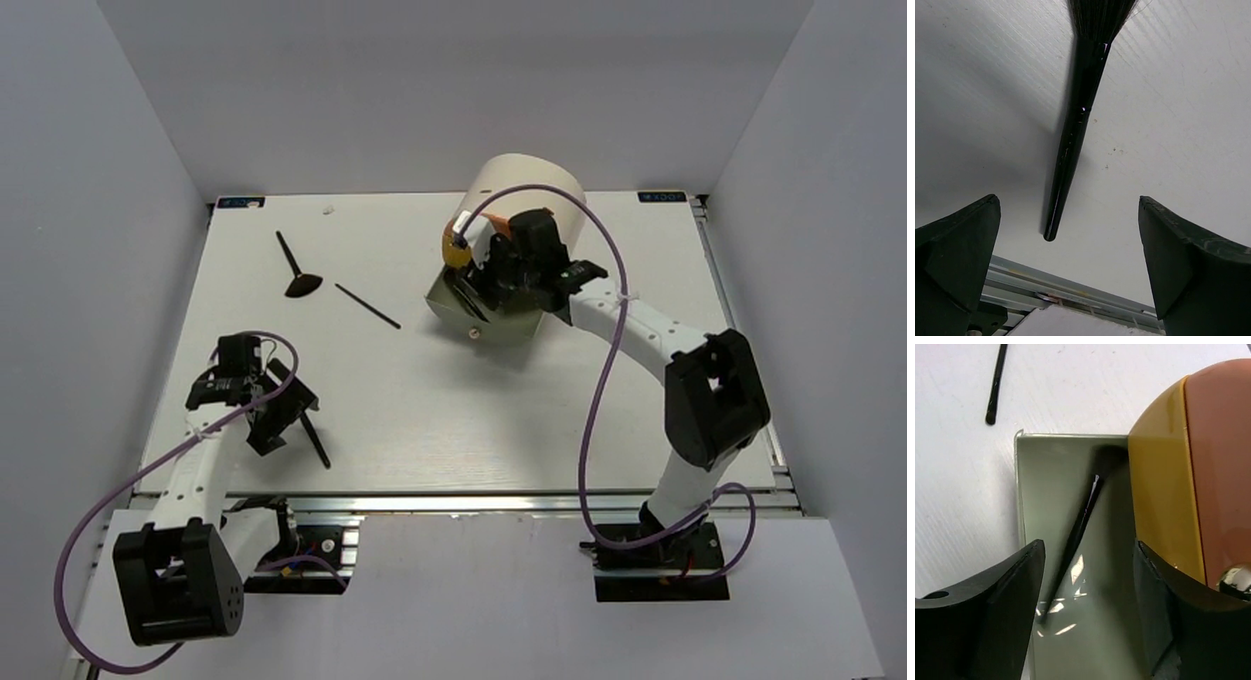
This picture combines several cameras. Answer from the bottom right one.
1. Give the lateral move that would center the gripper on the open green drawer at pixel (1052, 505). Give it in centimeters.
left by 3.8
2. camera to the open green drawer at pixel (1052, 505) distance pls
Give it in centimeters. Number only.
25.2
